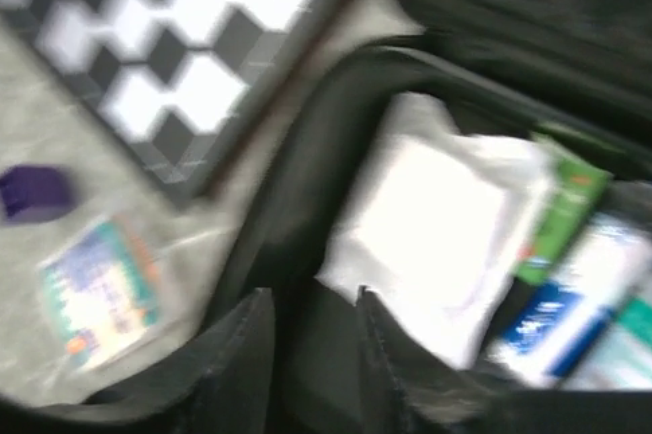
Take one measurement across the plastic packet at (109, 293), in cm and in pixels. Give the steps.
Physical size ≈ 9.5 cm
Opposite edges: (79, 232), (137, 348)
Size in the image = sqrt((137 - 79)^2 + (348 - 232)^2) = 130 px
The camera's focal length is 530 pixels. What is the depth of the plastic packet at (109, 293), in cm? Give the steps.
Distance = focal length * physical size / size in the image = 530 * 9.5 / 130 = 38.7 cm
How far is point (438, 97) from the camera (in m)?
0.268
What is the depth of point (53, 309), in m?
0.388
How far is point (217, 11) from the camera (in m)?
0.299
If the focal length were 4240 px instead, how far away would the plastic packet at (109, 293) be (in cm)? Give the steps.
Distance = focal length * physical size / size in the image = 4240 * 9.5 / 130 = 309.8 cm
